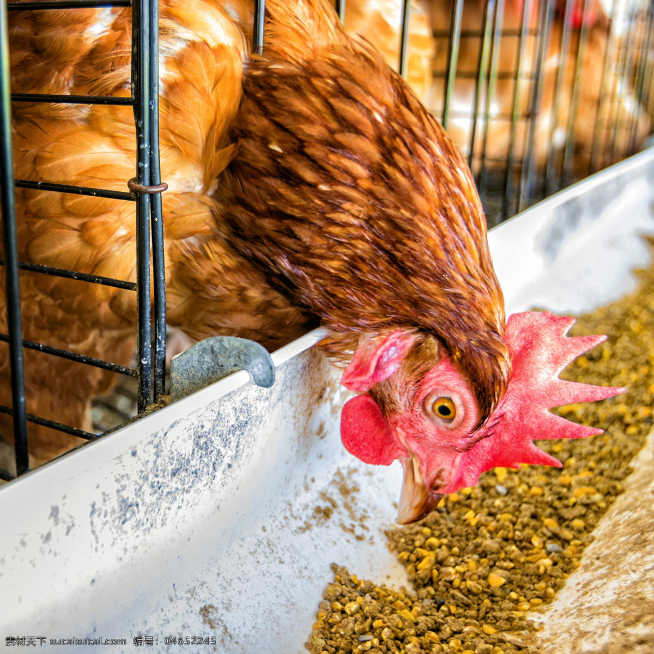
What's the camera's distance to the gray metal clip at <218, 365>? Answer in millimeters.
Its depth is about 317 millimeters.

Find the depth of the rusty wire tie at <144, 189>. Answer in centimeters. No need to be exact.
Its depth is about 30 centimeters.

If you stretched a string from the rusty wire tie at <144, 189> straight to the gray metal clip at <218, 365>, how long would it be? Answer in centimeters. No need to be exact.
That's roughly 7 centimeters.

